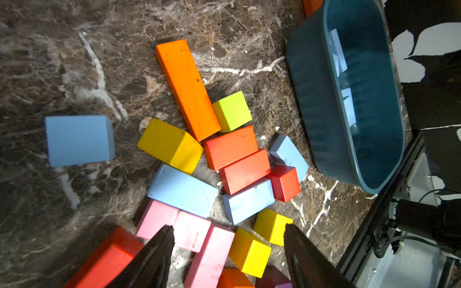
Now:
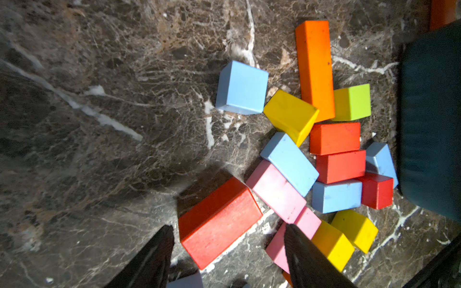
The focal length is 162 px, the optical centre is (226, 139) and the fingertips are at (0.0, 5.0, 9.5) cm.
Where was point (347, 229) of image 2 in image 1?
[264, 230]
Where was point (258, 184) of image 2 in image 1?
[143, 227]
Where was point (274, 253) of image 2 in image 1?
[189, 286]
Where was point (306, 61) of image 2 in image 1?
[171, 84]
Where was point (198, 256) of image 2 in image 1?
out of view
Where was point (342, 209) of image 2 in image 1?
[260, 211]
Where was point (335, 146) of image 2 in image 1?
[230, 156]
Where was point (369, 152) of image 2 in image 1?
[273, 147]
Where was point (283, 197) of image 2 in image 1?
[180, 228]
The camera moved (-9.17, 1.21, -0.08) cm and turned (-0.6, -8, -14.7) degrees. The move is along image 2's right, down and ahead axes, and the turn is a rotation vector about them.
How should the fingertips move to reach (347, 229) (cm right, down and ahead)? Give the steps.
Same point in image 1: (264, 230)
Lens distortion: small
Corrected for the turn = (264, 230) rotated by (0.6, 8, 14.7) degrees = (263, 240)
Parallax in x = 263 - 347 = -84 px
Pixels from centre = 263 - 226 = 37 px
Depth = (focal length · move right - pixels from centre · move ahead) / parallax = (162 · (-9.17) - 37 · (-0.08)) / (-84) = (-1485.54 - (-2.96)) / (-84) = -1482.58 / (-84) = 17.6 cm
Right of the camera ≈ 13.2 cm
Down from the camera ≈ 9.1 cm
Offset = (right, down, depth) - fingertips = (13.2, 9.1, 17.6) - (0.0, 5.0, 9.5) = (13.2, 4.1, 8.1) cm
Between the fingers? no
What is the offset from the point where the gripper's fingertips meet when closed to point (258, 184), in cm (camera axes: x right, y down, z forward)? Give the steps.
Same point in image 1: (143, 227)
Lens distortion: small
Corrected for the turn = (143, 227) rotated by (0.6, 8, 14.7) degrees = (152, 200)
Parallax in x = 152 - 258 = -106 px
Pixels from centre = 152 - 226 = -74 px
Depth = (focal length · move right - pixels from centre · move ahead) / parallax = (162 · (-9.17) - (-74) · (-0.08)) / (-106) = (-1485.54 - 5.92) / (-106) = -1491.46 / (-106) = 14.1 cm
Right of the camera ≈ 2.9 cm
Down from the camera ≈ 3.6 cm
Offset = (right, down, depth) - fingertips = (2.9, 3.6, 14.1) - (0.0, 5.0, 9.5) = (2.9, -1.4, 4.6) cm
Between the fingers? no
